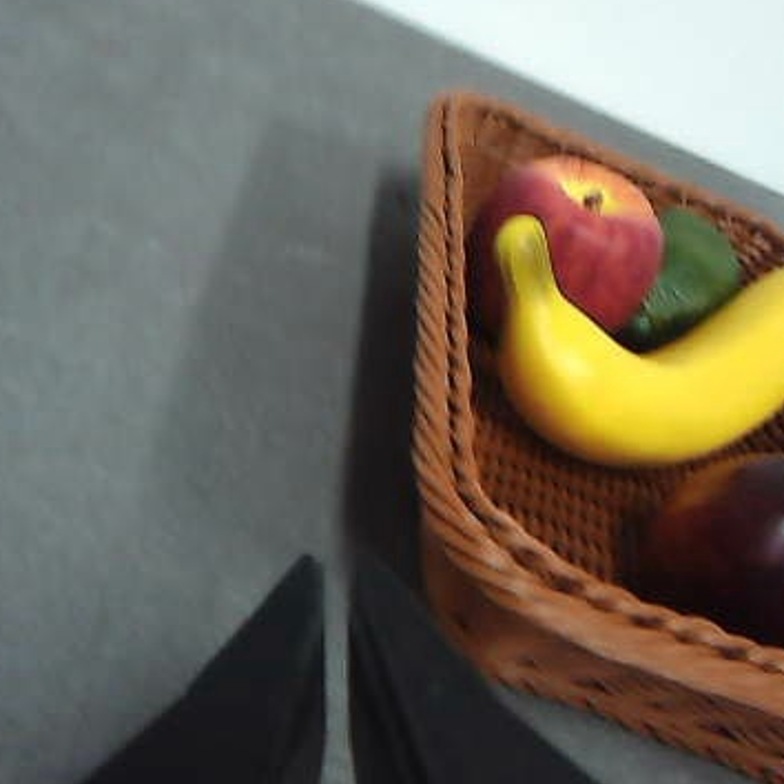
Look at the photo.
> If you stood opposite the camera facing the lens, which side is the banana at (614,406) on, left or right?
left
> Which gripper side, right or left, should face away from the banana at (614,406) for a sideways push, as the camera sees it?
left
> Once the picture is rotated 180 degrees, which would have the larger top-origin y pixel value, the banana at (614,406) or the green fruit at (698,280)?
the green fruit
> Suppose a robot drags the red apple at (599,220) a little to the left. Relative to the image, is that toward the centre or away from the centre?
toward the centre
